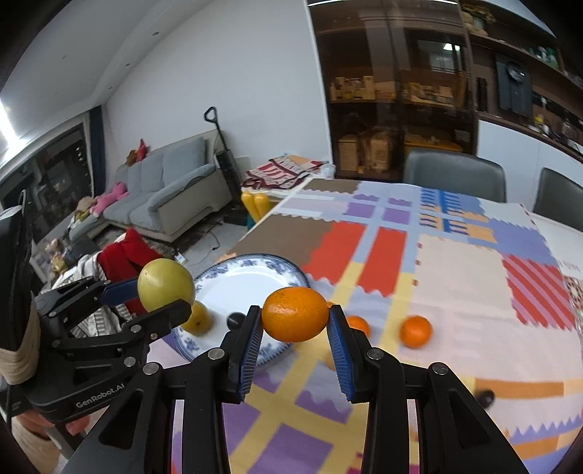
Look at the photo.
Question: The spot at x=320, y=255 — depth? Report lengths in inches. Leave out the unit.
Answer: 16

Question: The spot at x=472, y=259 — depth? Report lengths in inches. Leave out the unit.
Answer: 12

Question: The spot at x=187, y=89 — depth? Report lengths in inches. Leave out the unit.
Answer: 65

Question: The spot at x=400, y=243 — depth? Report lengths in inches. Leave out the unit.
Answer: 15

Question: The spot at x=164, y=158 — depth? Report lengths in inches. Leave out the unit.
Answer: 84

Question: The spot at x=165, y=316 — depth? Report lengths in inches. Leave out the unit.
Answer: 5

